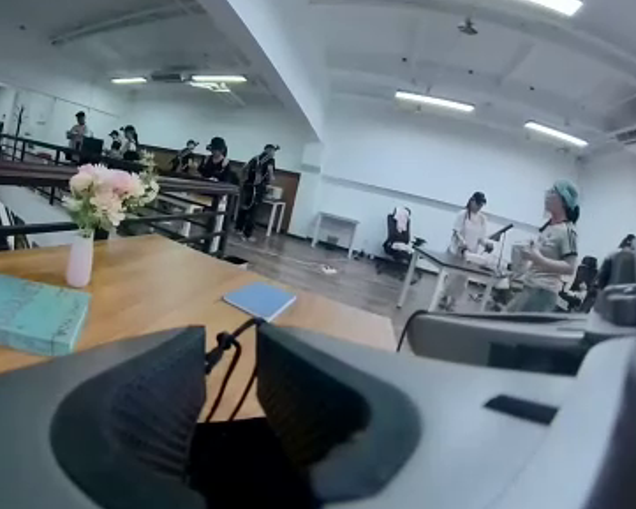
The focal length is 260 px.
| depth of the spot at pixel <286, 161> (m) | 5.25 |
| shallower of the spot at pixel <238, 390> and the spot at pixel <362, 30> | spot at pixel <238, 390> |
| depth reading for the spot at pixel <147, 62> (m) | 3.66 |
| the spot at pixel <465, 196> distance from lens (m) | 5.14 |
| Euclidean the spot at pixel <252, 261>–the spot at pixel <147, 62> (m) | 4.64 |
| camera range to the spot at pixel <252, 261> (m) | 3.43 |
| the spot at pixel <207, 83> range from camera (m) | 3.98 |
